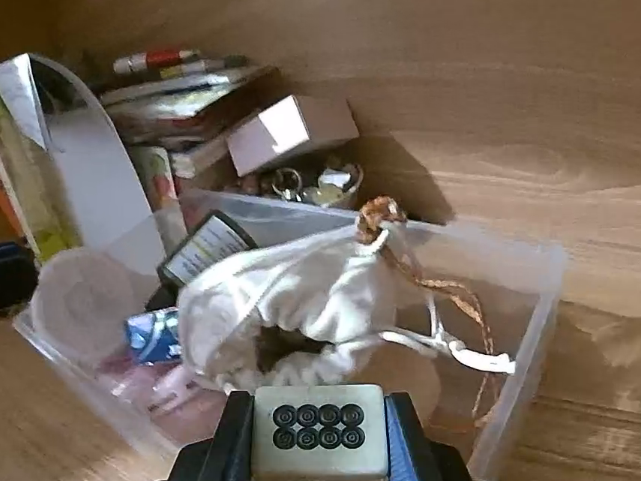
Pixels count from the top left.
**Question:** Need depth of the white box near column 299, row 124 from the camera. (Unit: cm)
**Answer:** 28.9 cm

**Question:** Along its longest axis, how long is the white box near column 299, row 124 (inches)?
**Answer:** 3.7 in

